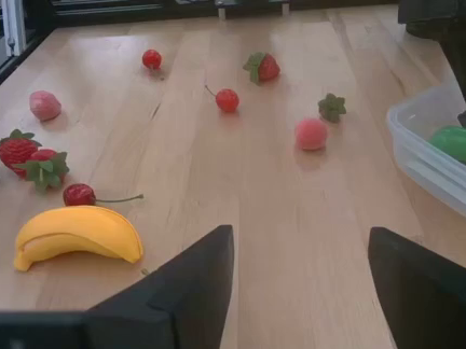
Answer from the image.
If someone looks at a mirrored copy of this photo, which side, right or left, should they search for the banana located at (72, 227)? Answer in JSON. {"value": "right"}
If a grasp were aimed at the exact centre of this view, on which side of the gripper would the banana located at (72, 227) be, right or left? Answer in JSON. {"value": "left"}
